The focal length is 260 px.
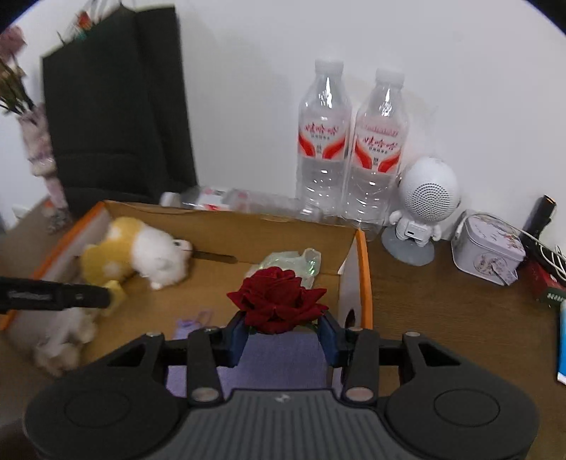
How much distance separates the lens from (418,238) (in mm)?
316

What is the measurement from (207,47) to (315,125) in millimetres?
196

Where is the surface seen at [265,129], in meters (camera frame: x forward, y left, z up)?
(0.336, 0.027, 0.173)

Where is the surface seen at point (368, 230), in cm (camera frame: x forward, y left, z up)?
(35.2, -11.7, 3.3)

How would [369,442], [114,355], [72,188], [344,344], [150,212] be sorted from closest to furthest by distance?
1. [369,442]
2. [114,355]
3. [344,344]
4. [150,212]
5. [72,188]

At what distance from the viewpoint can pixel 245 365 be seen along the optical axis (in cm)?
21.0

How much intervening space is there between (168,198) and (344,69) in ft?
0.937

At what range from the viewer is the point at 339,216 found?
1.142ft

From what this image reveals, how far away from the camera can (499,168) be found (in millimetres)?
265

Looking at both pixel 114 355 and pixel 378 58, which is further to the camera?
pixel 378 58

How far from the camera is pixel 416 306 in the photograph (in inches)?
10.62

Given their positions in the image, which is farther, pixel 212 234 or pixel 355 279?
pixel 212 234

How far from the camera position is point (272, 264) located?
23.4cm

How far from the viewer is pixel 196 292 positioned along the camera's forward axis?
274 mm

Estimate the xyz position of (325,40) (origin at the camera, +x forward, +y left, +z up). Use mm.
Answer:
(233, -48, 254)

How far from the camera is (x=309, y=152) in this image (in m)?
0.288

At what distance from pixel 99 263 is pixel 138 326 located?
8.4 centimetres

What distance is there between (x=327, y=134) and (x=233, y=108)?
0.492 feet

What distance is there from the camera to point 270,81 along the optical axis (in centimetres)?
28.6

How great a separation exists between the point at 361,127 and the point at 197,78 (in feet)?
0.788

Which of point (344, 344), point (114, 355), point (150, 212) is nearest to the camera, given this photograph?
point (114, 355)

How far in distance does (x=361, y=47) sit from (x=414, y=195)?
19.0 centimetres

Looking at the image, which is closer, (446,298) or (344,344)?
(344,344)
